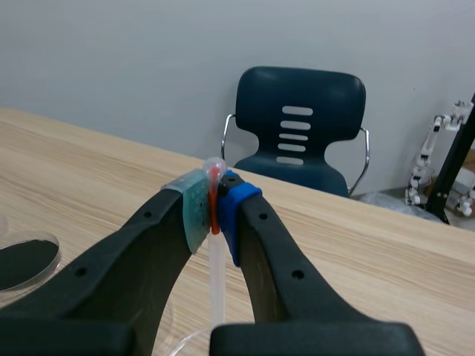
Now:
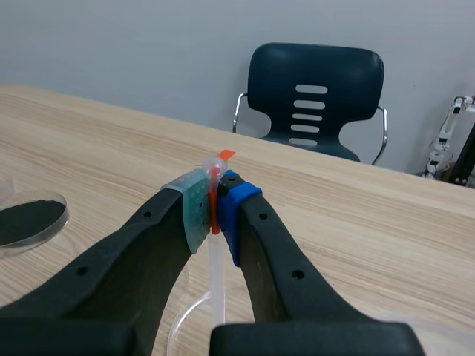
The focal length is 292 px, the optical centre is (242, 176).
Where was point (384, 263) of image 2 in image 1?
[353, 301]
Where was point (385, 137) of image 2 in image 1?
[367, 157]
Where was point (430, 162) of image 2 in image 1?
[412, 177]
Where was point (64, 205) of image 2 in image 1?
[56, 245]
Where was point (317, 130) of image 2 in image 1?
[303, 149]
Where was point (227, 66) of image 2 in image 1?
[216, 87]
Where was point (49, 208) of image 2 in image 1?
[42, 249]
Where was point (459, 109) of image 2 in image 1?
[439, 127]
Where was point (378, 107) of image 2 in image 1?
[360, 129]
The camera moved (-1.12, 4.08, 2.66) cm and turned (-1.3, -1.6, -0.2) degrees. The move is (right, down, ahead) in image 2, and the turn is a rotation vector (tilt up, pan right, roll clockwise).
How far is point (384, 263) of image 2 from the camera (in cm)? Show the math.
Match in image 1: (353, 301)
Lens distortion: small
Without the rotation = (353, 301) rotated by (1.3, 1.6, 0.2) degrees = (361, 295)
Parallax in y = 295 - 263 = 32 px
Pixels from centre = 295 - 176 = 119 px
Depth = (focal length * move down - pixels from centre * move ahead) / parallax = (292 * 4.08 - 119 * 2.66) / 32 = (1191.36 - 316.54) / 32 = 874.82 / 32 = 27.3 cm
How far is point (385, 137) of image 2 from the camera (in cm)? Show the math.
Match in image 1: (367, 157)
Lens distortion: small
Without the rotation = (367, 157) rotated by (1.3, 1.6, 0.2) degrees = (377, 151)
Parallax in y = 151 - 137 = 14 px
Pixels from centre = 151 - 176 = -25 px
Depth = (focal length * move down - pixels from centre * move ahead) / parallax = (292 * 4.08 - (-25) * 2.66) / 14 = (1191.36 - (-66.5)) / 14 = 1257.86 / 14 = 89.8 cm
